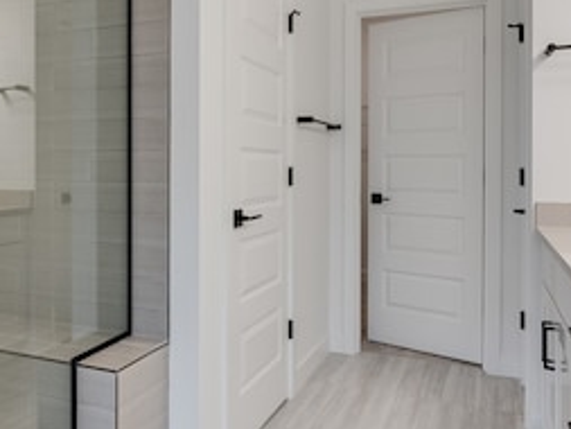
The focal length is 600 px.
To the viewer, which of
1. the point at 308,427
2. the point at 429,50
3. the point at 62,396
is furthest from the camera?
the point at 429,50

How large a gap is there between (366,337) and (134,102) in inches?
104

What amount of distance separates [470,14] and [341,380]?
7.16ft

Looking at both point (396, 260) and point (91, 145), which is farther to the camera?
point (396, 260)

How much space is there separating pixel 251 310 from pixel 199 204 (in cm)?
72

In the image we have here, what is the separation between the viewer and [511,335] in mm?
3536

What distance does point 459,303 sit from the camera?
373cm

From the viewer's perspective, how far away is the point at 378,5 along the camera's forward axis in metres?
3.60

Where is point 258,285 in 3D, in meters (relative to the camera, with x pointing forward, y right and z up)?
(2.65, -0.13, -0.30)

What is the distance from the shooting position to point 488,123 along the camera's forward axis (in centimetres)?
349

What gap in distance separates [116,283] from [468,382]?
7.04 ft

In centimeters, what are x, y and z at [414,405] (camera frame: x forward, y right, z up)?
(309, 60, -91)

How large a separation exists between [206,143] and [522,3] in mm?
1940

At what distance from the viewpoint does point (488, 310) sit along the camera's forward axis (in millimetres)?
3590

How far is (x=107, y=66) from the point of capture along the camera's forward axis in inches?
81.0

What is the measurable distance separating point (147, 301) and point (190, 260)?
0.80 ft

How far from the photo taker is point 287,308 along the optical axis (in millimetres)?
3026

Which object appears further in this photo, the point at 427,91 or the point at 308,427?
the point at 427,91

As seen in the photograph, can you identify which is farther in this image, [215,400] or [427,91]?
[427,91]

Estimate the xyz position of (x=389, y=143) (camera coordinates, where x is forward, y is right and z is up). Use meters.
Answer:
(3.85, 0.62, 0.46)

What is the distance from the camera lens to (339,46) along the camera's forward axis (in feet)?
12.1

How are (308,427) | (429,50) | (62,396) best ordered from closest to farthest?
(62,396) → (308,427) → (429,50)

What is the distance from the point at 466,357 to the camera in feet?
12.2
